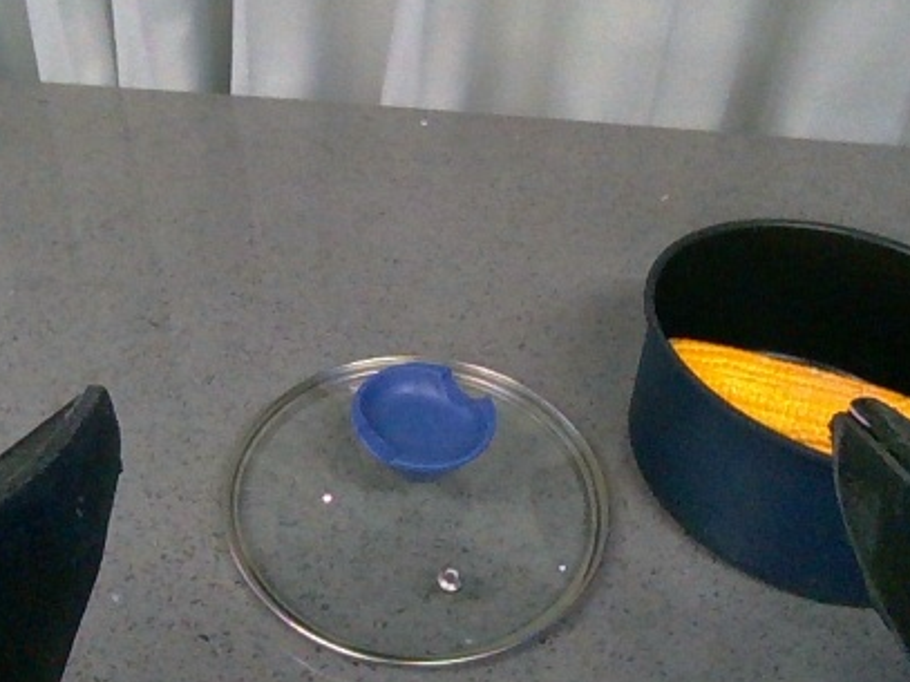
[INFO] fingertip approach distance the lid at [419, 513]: 20.3 cm
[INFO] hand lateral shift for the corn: right: 18.0 cm
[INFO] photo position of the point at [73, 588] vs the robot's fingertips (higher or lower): lower
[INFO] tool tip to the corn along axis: 24.1 cm
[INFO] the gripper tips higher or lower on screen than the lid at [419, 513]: higher
